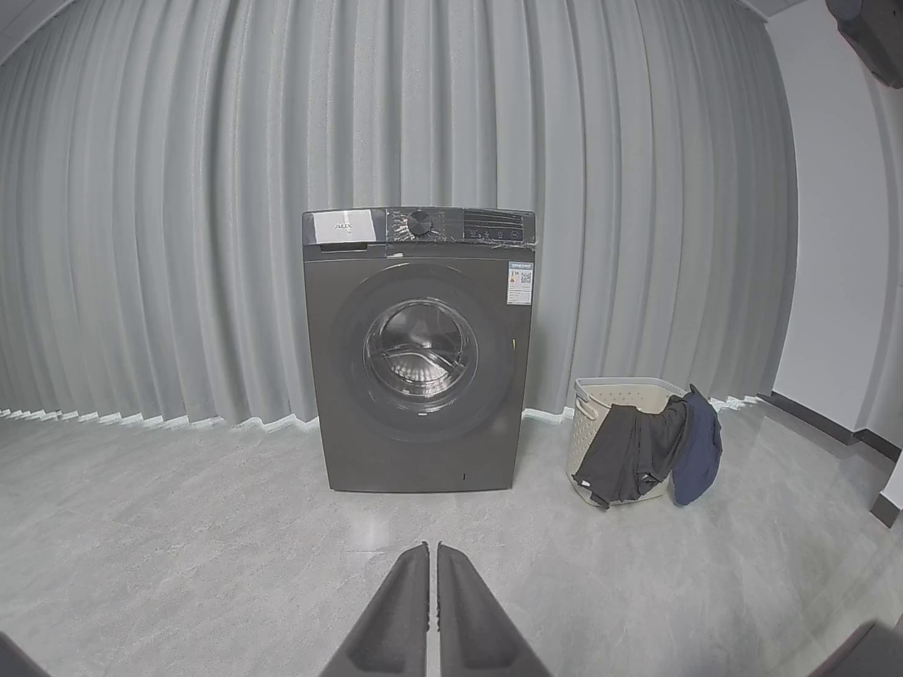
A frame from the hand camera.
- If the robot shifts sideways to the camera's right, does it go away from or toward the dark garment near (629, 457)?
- toward
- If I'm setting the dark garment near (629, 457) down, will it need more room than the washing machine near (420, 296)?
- no
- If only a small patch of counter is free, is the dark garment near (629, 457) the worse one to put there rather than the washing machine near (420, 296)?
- no
